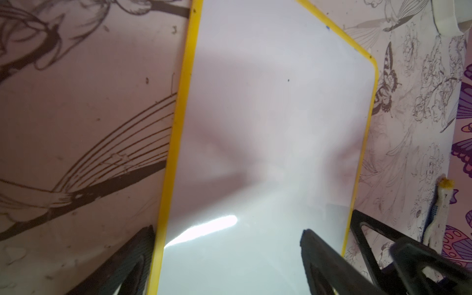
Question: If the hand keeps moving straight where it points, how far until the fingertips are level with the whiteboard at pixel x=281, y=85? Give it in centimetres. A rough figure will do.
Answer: Approx. 7 centimetres.

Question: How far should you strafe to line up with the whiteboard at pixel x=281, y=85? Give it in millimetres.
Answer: 39 millimetres to the right.

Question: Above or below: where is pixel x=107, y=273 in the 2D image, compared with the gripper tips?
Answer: Below.

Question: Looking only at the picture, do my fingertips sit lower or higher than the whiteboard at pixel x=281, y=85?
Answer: Lower.

